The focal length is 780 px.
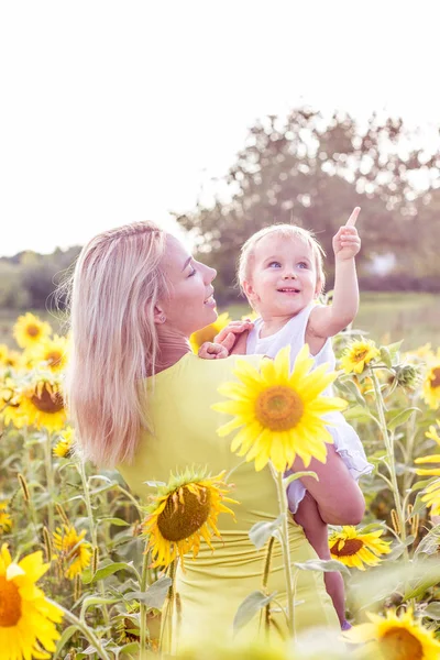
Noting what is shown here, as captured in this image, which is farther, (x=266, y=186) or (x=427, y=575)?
(x=266, y=186)

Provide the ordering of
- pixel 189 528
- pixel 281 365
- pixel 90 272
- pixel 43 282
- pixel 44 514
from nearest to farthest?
pixel 281 365
pixel 189 528
pixel 90 272
pixel 44 514
pixel 43 282

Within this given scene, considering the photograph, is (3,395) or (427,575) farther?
(3,395)

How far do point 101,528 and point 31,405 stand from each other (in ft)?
2.02

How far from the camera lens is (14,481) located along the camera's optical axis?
141 inches

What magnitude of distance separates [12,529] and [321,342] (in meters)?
1.61

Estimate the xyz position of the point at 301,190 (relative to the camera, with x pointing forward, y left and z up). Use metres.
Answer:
(13.91, -1.47, 2.49)

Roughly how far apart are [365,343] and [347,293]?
0.34 m

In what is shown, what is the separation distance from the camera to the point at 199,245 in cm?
1351

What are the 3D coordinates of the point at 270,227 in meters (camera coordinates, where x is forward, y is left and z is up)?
(2.03, -0.13, 0.27)

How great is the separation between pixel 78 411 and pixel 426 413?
1.86m

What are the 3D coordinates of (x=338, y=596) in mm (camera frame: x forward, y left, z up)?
(1553, -237, -534)

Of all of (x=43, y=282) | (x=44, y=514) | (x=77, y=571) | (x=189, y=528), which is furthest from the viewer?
(x=43, y=282)

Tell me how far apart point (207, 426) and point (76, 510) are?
2.11 metres

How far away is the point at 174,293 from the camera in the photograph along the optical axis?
1.43 metres

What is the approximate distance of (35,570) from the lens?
2.73 feet

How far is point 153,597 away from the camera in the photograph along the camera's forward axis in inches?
48.6

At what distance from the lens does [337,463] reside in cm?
126

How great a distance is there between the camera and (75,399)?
1.45 m

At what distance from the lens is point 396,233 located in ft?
47.3

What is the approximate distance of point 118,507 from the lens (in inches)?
119

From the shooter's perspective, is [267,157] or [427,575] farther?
[267,157]

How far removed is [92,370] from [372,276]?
13.1 meters
